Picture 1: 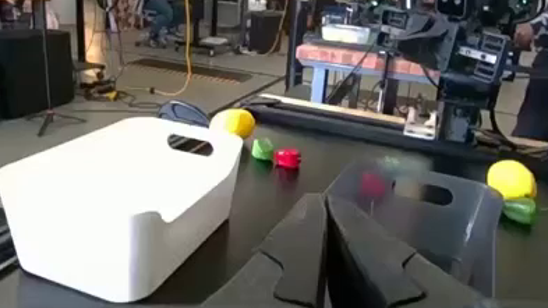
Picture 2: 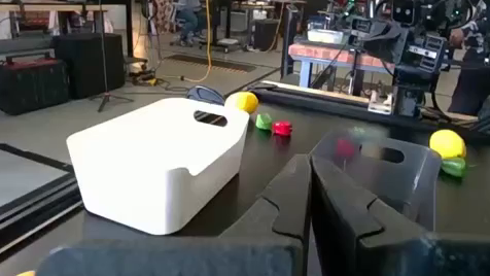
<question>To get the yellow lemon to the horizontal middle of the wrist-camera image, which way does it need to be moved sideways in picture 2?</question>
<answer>left</answer>
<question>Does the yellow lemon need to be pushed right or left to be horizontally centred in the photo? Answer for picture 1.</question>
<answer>left</answer>
